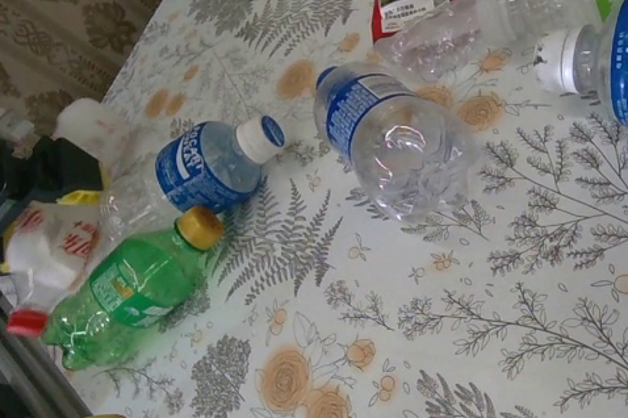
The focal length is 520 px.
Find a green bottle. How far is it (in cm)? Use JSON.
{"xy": [151, 271], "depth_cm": 35.6}
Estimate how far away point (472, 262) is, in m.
0.279
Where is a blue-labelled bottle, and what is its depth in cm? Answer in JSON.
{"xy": [206, 168], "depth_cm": 35.8}
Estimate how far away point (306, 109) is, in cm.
40.9
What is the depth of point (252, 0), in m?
0.531
